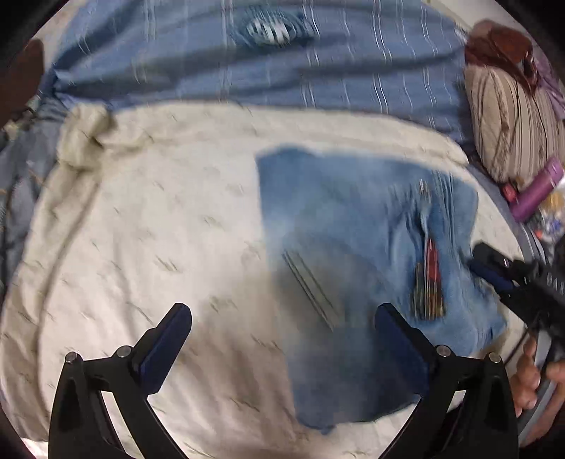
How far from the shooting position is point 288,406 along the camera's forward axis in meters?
0.121

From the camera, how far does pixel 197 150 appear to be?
264mm

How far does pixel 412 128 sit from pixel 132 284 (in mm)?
515

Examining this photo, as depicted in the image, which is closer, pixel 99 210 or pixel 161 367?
pixel 161 367

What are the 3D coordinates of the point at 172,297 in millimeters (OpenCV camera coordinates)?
(-85, 43, 152)

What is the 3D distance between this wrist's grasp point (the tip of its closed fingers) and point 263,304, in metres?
0.031

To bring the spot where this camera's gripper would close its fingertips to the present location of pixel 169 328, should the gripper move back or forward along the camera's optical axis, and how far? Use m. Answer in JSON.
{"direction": "back", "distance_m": 0.046}

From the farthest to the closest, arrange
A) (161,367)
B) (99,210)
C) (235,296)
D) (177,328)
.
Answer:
(99,210)
(235,296)
(177,328)
(161,367)

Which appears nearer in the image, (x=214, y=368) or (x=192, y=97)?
(x=214, y=368)

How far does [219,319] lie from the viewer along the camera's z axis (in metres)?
0.148

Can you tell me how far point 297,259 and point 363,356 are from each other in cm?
7.6

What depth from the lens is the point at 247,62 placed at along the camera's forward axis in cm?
27.9

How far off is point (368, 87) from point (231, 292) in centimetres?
44.7

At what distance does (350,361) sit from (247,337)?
2.89 inches

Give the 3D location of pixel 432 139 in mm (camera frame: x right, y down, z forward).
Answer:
(304, -208, 323)

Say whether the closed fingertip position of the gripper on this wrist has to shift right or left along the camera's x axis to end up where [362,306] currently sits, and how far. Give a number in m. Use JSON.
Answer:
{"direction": "right", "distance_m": 0.049}

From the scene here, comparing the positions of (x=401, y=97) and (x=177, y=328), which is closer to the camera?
(x=177, y=328)

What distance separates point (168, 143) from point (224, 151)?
0.342 ft

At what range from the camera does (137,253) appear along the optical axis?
16.7 cm

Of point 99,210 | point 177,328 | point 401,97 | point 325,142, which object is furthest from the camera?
point 401,97

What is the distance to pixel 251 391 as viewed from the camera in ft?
0.405

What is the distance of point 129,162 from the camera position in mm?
246

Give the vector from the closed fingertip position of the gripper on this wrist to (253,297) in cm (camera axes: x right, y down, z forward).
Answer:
(-2.1, 0.6, 2.8)

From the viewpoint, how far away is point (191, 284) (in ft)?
0.524

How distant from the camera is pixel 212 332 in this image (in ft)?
0.468

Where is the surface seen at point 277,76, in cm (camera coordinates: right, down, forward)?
(-0.7, -29.2, 29.8)
